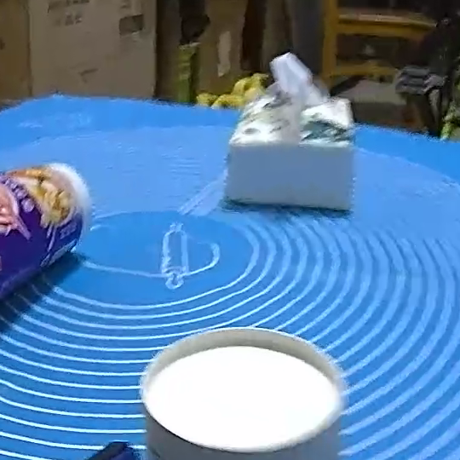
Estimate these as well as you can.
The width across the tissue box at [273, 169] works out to 0.088 m.
